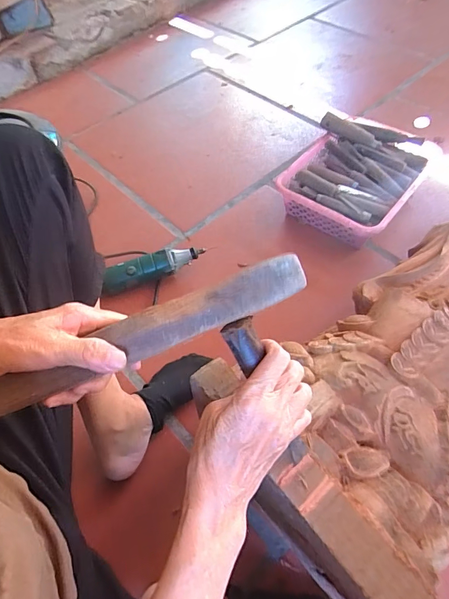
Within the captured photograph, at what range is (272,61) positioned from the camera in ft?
3.995

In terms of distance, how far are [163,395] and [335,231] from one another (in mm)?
463

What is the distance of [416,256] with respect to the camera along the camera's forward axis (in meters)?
0.591

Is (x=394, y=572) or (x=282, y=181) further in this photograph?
(x=282, y=181)

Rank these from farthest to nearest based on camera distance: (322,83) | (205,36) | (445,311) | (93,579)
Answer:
1. (205,36)
2. (322,83)
3. (445,311)
4. (93,579)

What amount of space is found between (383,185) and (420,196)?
4.69 inches

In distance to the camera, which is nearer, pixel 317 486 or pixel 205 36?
pixel 317 486

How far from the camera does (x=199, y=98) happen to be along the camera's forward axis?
113.8 centimetres

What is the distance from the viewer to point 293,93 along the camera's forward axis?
3.657ft

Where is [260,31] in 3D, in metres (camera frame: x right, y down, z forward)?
(0.128, -0.964, 1.356)

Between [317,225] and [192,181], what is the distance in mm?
323

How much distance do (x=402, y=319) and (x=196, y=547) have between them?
347 millimetres

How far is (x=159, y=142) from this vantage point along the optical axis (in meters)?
1.026

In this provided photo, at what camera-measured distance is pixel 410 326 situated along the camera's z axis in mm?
457

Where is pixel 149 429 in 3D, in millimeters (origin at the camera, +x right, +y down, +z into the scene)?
(-108, 186, 545)

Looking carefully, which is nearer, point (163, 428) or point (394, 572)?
point (394, 572)

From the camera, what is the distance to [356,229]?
719 mm

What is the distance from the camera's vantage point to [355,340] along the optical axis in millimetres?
458

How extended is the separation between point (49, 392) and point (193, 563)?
16.9cm

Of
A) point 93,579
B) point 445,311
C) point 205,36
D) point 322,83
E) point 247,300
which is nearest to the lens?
point 247,300

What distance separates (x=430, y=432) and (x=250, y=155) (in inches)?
30.39

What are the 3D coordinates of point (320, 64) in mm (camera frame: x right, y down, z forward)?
(301, -739, 1187)

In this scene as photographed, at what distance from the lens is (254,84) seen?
1171 millimetres
